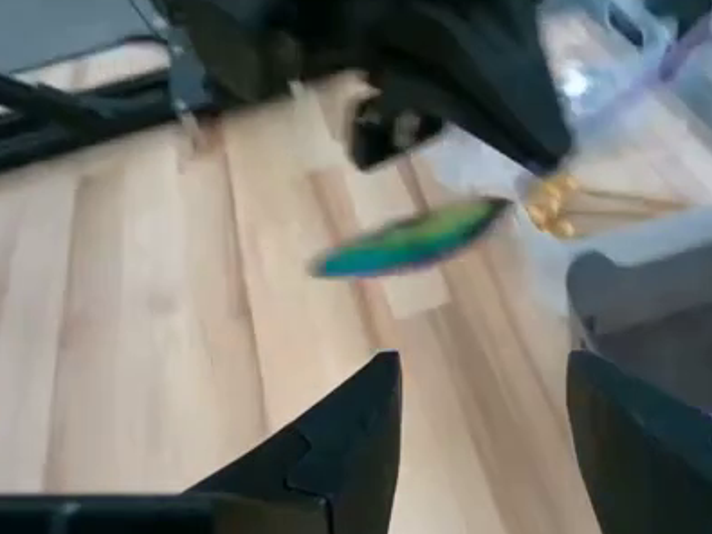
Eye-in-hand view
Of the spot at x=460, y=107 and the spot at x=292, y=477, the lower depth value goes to the spot at x=292, y=477.
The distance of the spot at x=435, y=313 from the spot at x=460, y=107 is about 0.197 m.
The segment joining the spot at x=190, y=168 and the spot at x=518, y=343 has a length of 0.336 m.
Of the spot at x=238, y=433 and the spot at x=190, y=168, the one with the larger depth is the spot at x=190, y=168.
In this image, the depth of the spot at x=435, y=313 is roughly 0.391 m.
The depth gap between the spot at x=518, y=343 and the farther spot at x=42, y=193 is 0.201 m.
